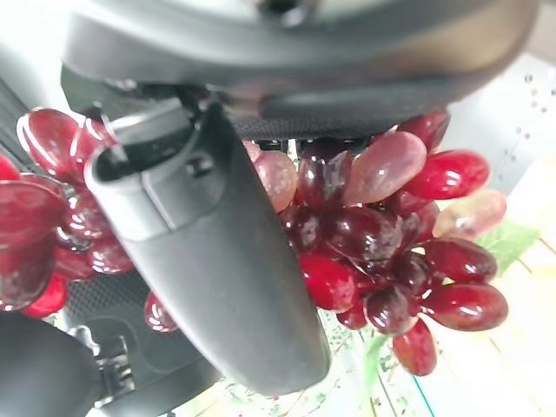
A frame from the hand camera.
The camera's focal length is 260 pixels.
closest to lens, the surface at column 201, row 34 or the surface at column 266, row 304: the surface at column 201, row 34
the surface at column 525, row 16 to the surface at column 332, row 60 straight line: 4 centimetres
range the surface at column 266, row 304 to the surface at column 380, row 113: 5 centimetres
